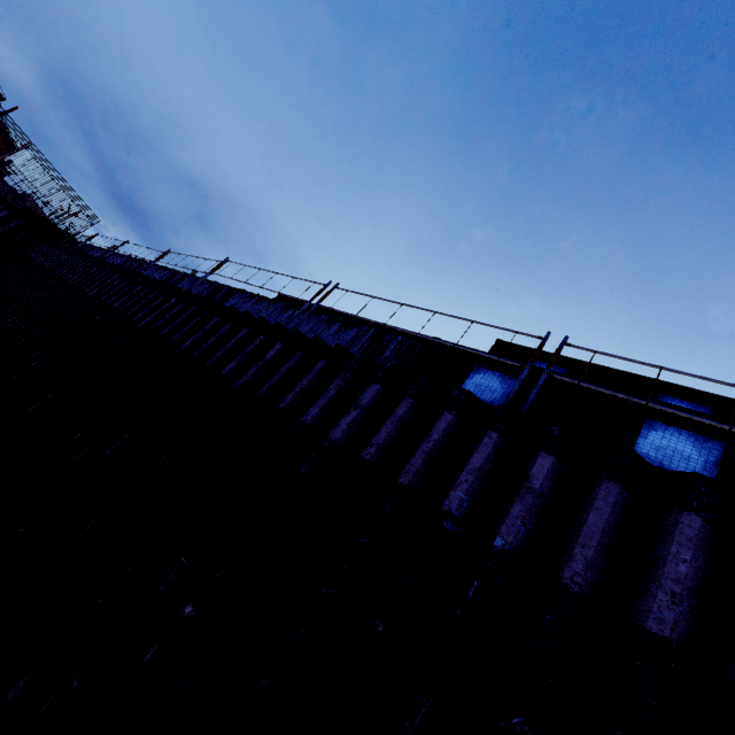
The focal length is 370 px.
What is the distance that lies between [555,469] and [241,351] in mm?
4903

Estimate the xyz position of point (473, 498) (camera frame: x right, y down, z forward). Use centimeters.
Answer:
(94, 117, 327)

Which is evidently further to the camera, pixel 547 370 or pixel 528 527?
pixel 547 370

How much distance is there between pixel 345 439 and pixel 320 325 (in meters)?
6.27

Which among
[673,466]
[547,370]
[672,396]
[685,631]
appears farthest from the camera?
[672,396]

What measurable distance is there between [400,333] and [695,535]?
6766mm

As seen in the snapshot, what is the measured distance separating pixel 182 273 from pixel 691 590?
17839mm

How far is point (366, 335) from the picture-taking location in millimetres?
9086

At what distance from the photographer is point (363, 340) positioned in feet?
29.6

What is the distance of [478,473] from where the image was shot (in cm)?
335

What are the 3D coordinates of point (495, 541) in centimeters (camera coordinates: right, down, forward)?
(102, 138, 292)

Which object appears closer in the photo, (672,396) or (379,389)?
(379,389)

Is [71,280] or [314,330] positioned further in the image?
[71,280]

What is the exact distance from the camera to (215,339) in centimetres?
643

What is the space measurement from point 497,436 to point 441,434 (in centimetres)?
54

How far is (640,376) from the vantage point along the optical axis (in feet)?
28.8

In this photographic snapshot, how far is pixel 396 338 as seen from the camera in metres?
8.70

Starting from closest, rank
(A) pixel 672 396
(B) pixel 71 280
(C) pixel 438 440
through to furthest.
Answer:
(C) pixel 438 440, (A) pixel 672 396, (B) pixel 71 280

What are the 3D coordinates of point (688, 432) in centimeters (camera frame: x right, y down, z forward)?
(465, 94, 532)

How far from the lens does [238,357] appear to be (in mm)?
5812

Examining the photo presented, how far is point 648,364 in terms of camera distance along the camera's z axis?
153 inches

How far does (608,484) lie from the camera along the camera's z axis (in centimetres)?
294

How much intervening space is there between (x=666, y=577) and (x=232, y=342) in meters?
5.93
